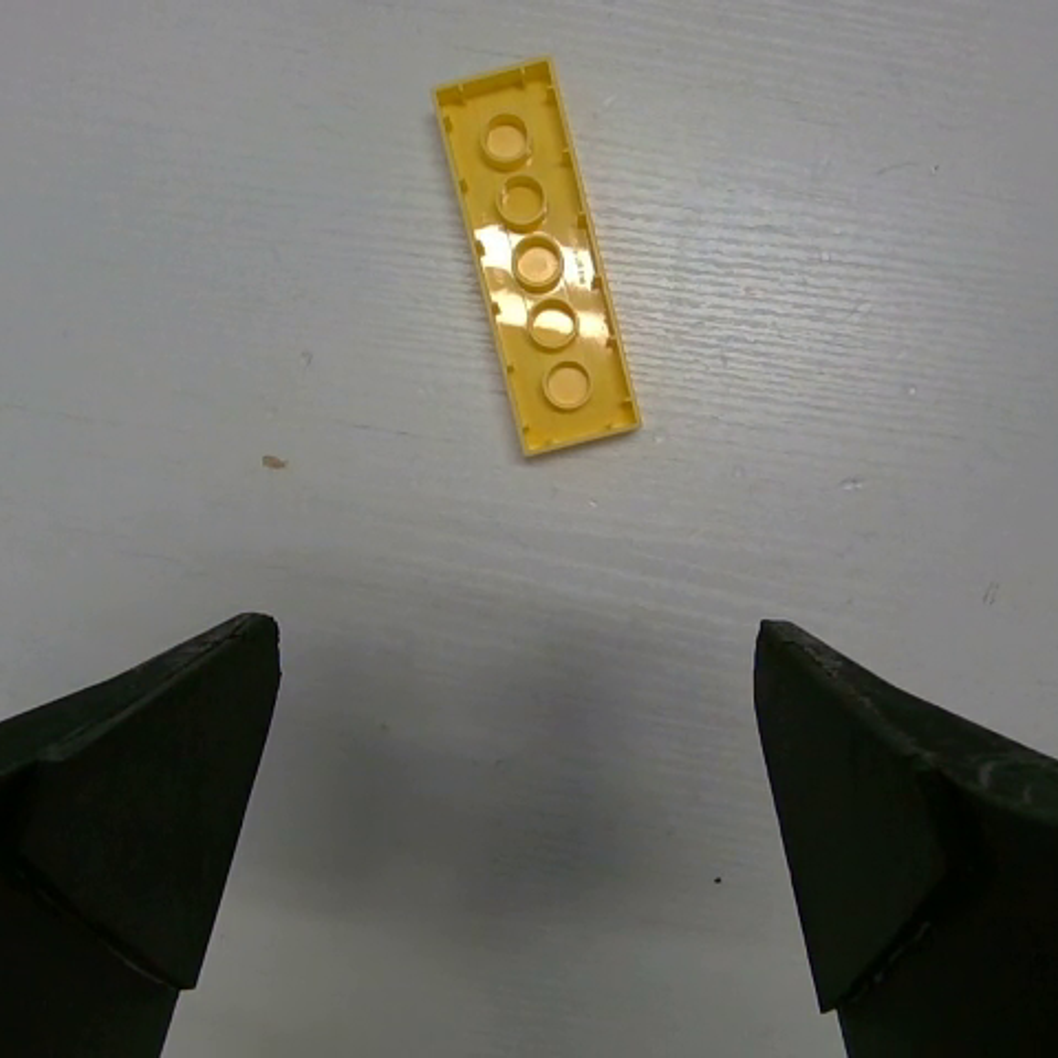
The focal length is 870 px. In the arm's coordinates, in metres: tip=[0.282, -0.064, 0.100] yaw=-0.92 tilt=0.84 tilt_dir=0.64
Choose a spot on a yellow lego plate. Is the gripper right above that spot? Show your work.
Yellow lego plate: at (503, 122)
Where the gripper would land: (521, 585)
Error right in the image: about -0.004 m
Error up in the image: about 0.119 m
Image right, in the arm's axes = (cos(yaw), sin(yaw)) = (cos(-0.92), sin(-0.92)) = (0.606, -0.796)
Image up, in the arm's axes = (-sin(yaw), cos(yaw)) = (0.796, 0.606)
Move = error right * image right + error up * image up = -0.004 * (0.606, -0.796) + 0.119 * (0.796, 0.606) = (0.092, 0.075) m
New position = tip + move = (0.282, -0.064) + (0.092, 0.075) = (0.374, 0.011) m
Distance to move = sqrt(0.092^2 + 0.075^2) = 0.119 m
Lined up (within 0.02 m)? 0.119 >= 0.02, so no
